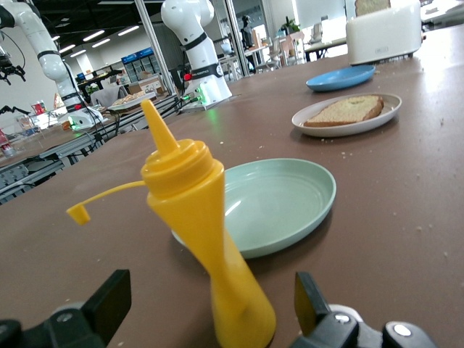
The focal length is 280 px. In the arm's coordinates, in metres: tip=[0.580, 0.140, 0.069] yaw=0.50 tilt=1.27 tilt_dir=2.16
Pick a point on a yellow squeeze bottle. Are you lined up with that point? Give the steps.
Yellow squeeze bottle: pixel (183, 177)
Where the gripper would land if lowered vertically: (215, 277)
Offset right in the image ≈ 0.007 m (measured parallel to the ground, though from here the point appears left of the landing spot)
Offset up in the image ≈ -0.002 m
Image right, in the arm's axes = (cos(yaw), sin(yaw)) = (cos(0.50), sin(0.50)) = (0.878, 0.479)
Image up, in the arm's axes = (-sin(yaw), cos(yaw)) = (-0.479, 0.878)
Move = offset right × image right + offset up × image up = 0.007 × (0.878, 0.479) + (-0.002) × (-0.479, 0.878) = (0.007, 0.002) m
New position = tip + move = (0.580, 0.140) + (0.007, 0.002) = (0.587, 0.142) m
Distance to move = √(0.007² + 0.002²) = 0.007 m
Lined up (within 0.02 m)? 0.007 < 0.02, so yes
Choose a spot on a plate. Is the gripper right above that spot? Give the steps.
Plate: pixel (279, 199)
Where the gripper would land if lowered vertically: (215, 277)
Offset right in the image ≈ 0.053 m
Offset up in the image ≈ 0.182 m
Image right, in the arm's axes = (cos(yaw), sin(yaw)) = (cos(0.50), sin(0.50)) = (0.878, 0.479)
Image up, in the arm's axes = (-sin(yaw), cos(yaw)) = (-0.479, 0.878)
Move = offset right × image right + offset up × image up = 0.053 × (0.878, 0.479) + 0.182 × (-0.479, 0.878) = (-0.041, 0.185) m
New position = tip + move = (0.580, 0.140) + (-0.041, 0.185) = (0.539, 0.325) m
Distance to move = √((-0.041)² + 0.185²) = 0.189 m
Lined up (within 0.02 m)? 0.189 ≥ 0.02, so no
